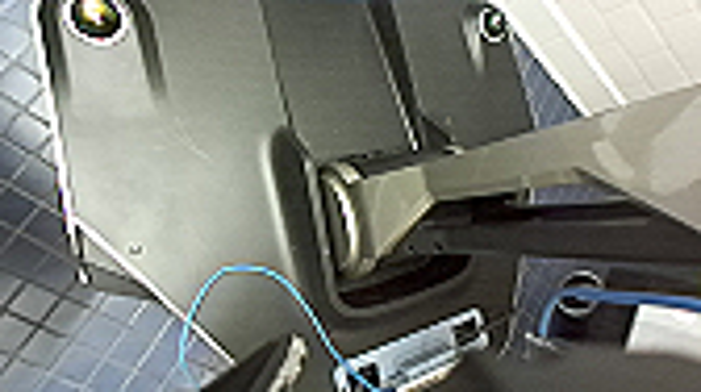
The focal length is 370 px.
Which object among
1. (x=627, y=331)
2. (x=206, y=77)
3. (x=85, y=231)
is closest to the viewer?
(x=85, y=231)

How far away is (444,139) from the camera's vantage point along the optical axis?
0.521 meters

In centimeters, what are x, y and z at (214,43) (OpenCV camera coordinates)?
(-14.7, -18.4, 42.1)

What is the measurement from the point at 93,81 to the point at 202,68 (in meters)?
0.104

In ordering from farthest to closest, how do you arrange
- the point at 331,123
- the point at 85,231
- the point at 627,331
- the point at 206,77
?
the point at 627,331 > the point at 331,123 > the point at 206,77 > the point at 85,231

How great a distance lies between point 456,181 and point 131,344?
624 mm

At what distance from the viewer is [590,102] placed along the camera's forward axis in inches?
36.74

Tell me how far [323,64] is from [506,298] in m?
0.419

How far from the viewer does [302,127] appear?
18.95 inches

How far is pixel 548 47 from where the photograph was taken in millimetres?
879

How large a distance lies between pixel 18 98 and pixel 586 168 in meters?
0.748

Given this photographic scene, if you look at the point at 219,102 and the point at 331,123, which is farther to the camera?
the point at 331,123

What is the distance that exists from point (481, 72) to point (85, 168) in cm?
54.1

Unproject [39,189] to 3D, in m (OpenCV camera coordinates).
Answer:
(-0.477, -0.026, 0.579)

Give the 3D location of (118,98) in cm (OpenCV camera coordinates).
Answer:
(-22.4, -10.7, 36.8)

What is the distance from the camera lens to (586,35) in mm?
803

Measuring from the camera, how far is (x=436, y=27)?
555mm

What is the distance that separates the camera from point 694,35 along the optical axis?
0.689m

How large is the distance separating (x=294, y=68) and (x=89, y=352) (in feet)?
1.818

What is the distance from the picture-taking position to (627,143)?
164 millimetres

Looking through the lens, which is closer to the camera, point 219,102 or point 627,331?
point 219,102

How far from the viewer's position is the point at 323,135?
0.489 m

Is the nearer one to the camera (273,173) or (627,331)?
(273,173)
